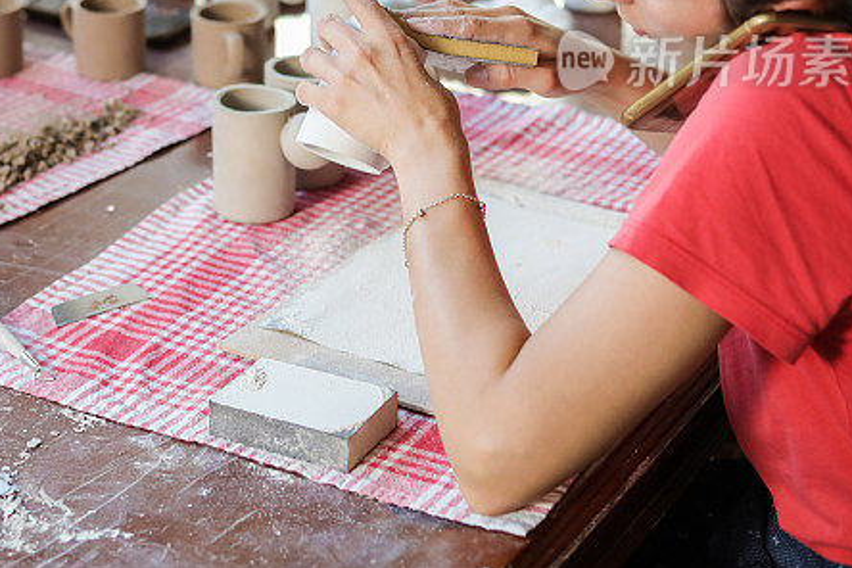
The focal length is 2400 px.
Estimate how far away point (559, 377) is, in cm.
133.8
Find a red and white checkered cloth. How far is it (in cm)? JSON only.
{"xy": [267, 269], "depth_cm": 162.9}
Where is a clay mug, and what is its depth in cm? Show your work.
Location: (252, 154)
Opposite edges: (250, 85), (256, 223)
Span in the image = √((256 - 250)² + (223 - 85)²) = 138 px
Real span ≈ 9.7 cm
Depth = focal length · real span / span in the image = 2400 · 9.7 / 138 = 168.7 cm
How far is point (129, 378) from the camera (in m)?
1.50
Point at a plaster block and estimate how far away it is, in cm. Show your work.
Location: (304, 413)
Opposite edges: (210, 403), (394, 425)
Span in the image = √((394 - 210)² + (425 - 403)²) = 185 px
Real span ≈ 11.0 cm
Depth = focal length · real span / span in the image = 2400 · 11.0 / 185 = 142.7 cm
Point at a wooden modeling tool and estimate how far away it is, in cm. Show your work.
Location: (471, 47)
Opposite edges: (386, 12), (538, 62)
Span in the image = √((538 - 386)² + (62 - 12)²) = 160 px
Real span ≈ 10.7 cm
Depth = focal length · real span / span in the image = 2400 · 10.7 / 160 = 160.5 cm
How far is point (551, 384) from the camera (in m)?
1.34
